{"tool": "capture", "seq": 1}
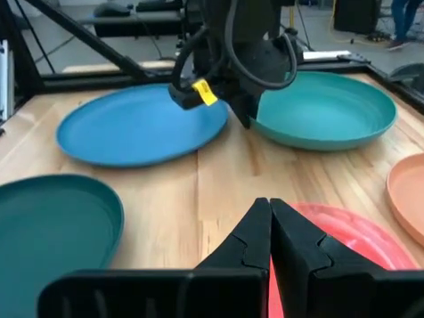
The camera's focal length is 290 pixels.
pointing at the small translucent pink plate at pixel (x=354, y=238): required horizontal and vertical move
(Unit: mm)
right by 97, then down by 117
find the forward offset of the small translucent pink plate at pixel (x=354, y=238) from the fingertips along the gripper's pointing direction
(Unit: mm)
143
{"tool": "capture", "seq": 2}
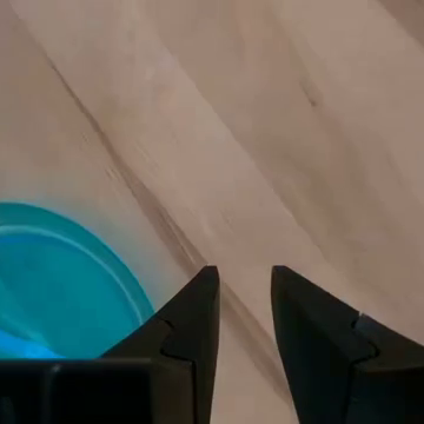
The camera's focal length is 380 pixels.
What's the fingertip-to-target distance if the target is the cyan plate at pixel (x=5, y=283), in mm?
144
